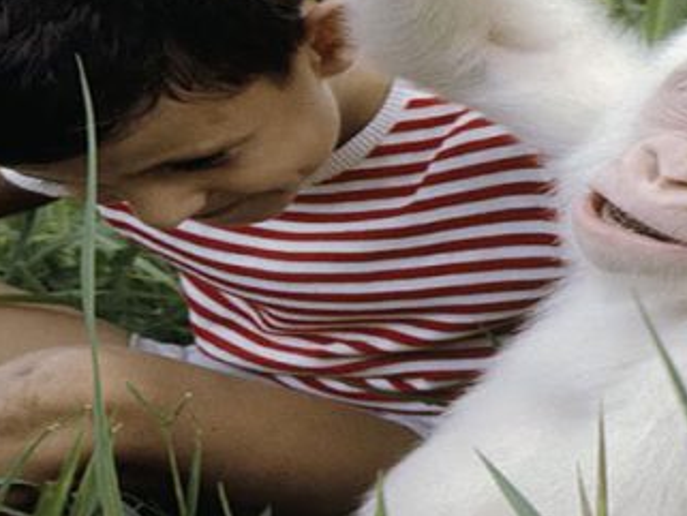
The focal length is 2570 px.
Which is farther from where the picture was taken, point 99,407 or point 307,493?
point 307,493

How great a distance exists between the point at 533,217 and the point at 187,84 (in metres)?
0.52

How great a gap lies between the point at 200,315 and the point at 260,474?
35 centimetres

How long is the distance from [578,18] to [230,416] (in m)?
0.61

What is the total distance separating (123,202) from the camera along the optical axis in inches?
126

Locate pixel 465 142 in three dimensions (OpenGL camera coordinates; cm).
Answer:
(15, 14, -311)

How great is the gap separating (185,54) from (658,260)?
638 mm

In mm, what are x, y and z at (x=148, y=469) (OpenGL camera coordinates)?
(-225, -244, -2963)

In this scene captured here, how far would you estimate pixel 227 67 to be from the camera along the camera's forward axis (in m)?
2.83

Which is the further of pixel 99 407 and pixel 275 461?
pixel 275 461

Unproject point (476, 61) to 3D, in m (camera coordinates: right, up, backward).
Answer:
(0.15, 0.22, -2.88)

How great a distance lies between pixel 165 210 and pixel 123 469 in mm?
321

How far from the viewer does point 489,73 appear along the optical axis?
2.88m

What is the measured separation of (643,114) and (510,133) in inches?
17.9

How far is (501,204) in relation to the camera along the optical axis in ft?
10.2

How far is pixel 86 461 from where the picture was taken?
2883mm

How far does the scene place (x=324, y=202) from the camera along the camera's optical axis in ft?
10.3

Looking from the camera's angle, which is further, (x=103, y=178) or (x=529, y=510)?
(x=103, y=178)

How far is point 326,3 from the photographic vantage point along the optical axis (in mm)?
2968

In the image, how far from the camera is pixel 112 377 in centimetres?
288

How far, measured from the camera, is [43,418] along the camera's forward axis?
2.82 m
